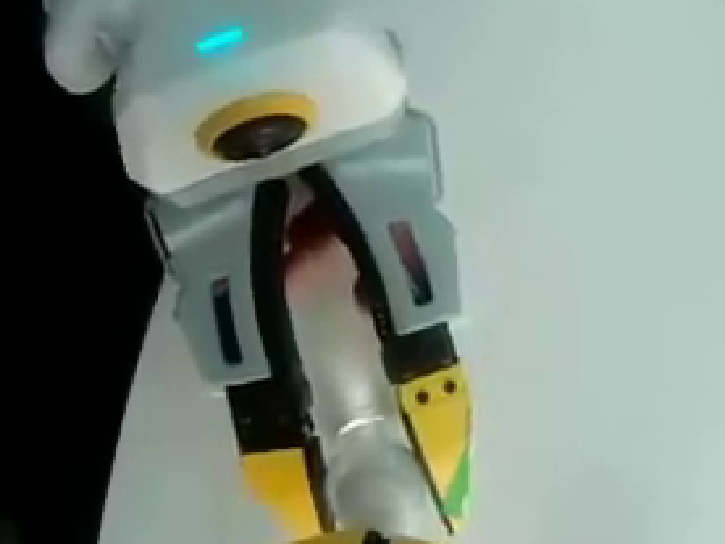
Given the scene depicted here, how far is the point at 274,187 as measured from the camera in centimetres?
16.6

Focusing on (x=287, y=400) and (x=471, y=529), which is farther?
(x=471, y=529)

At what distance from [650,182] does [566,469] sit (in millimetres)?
139

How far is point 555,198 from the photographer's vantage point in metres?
0.236

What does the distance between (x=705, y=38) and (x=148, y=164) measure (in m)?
0.287

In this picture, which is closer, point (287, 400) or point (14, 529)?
point (287, 400)

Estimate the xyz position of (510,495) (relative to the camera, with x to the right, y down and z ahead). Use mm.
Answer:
(64, 98, 225)

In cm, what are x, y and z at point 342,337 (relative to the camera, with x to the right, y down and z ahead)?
(-0.8, 2.7, 22.9)

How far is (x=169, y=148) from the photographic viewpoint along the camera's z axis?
0.373 ft

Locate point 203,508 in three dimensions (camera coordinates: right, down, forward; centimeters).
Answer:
(-7.1, 10.3, 22.2)

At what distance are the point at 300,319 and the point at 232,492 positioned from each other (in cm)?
8.2

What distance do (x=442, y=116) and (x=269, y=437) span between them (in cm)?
15.5

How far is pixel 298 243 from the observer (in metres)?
0.202

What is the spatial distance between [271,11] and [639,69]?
0.217 m

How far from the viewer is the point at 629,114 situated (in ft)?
0.788

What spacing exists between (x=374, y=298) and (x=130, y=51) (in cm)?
9.7

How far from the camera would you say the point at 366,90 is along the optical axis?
0.120 meters

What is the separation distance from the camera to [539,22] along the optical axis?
0.244 meters

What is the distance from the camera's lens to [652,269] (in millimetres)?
234

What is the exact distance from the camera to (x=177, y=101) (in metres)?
0.102

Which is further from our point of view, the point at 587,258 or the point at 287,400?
the point at 587,258
